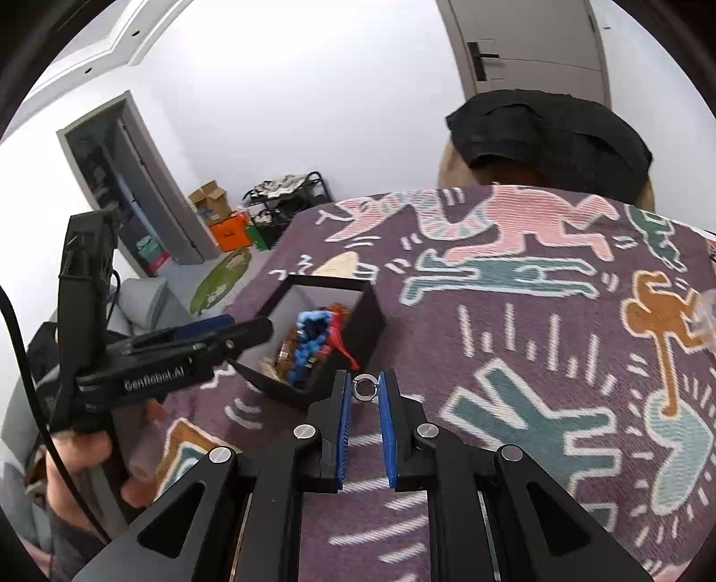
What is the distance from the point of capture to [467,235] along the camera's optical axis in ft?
1.12

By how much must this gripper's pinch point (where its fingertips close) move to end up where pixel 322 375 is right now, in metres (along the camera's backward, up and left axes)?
(-0.064, -0.012, 0.029)

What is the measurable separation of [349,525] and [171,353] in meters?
0.17

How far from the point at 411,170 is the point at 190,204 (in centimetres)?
199.7

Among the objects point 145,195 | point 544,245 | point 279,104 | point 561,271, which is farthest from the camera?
point 145,195

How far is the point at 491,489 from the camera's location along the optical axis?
0.06 metres

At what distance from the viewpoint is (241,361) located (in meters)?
0.24

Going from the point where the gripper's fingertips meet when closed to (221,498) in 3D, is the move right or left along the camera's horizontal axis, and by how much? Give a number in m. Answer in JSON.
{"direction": "left", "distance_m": 0.036}

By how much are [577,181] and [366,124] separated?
1375 millimetres

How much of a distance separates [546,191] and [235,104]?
2.07 meters

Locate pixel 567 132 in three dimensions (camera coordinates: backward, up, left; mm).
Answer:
(-353, 355, -415)

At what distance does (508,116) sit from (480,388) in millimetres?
538

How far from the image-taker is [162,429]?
243 mm

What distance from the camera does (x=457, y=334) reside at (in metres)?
0.24

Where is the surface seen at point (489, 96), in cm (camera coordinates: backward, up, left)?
(-43.8, 48.1, -28.9)

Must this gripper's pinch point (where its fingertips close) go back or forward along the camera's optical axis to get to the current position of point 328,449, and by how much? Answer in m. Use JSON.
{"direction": "back", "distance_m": 0.055}

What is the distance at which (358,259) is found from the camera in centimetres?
37.2

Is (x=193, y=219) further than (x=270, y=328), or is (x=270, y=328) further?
(x=193, y=219)

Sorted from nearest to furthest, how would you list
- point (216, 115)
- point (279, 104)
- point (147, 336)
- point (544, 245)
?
point (147, 336), point (544, 245), point (279, 104), point (216, 115)

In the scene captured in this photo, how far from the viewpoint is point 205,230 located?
229.5 cm

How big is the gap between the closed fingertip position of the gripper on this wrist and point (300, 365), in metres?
0.11

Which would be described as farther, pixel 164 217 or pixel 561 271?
pixel 164 217

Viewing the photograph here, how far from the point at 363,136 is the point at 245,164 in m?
1.00

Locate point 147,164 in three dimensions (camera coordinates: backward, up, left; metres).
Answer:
(-1.654, 1.298, 1.939)

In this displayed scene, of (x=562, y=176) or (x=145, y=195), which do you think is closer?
(x=562, y=176)

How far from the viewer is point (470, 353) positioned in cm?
22.6

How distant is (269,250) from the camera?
2150mm
